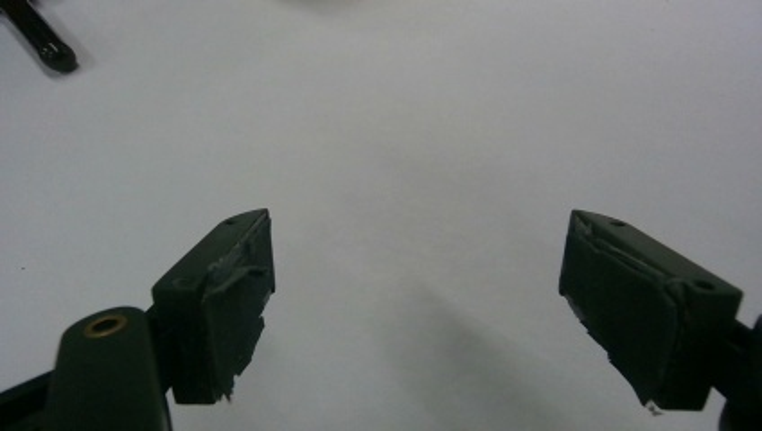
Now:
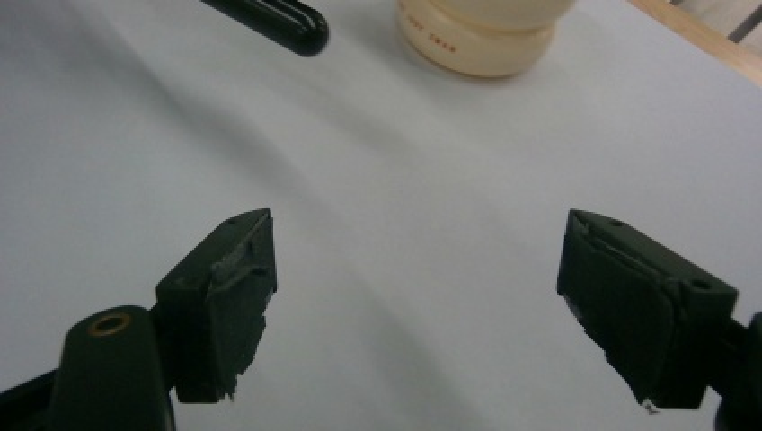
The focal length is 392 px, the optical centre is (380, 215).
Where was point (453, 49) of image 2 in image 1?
out of view
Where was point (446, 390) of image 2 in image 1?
[344, 210]
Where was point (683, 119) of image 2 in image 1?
out of view
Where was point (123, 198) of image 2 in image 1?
[48, 140]
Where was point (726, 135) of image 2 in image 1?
out of view
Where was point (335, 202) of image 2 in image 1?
[232, 102]
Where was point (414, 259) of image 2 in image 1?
[307, 125]
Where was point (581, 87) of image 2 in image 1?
out of view
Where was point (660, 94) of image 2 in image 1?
out of view
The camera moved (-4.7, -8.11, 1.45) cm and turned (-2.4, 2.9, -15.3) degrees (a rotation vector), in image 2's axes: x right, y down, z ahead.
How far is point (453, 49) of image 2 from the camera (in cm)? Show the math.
In image 1: out of view, so can't triangulate
Depth ≈ 22.2 cm
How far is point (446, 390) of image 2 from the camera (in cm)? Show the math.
In image 1: (344, 210)
Lens distortion: small
With the camera's turn undone = (344, 210) rotated by (2.4, -2.9, 15.3) degrees = (329, 182)
Disparity in y = 182 − 390 = -208 px
Pixels from centre = 182 − 215 = -33 px
Depth = (focal length × move down − pixels from centre × move ahead) ÷ disparity = (392 × (-8.11) − (-33) × 1.45) ÷ (-208) = (-3179.12 − (-47.85)) ÷ (-208) = -3131.27 ÷ (-208) = 15.1 cm
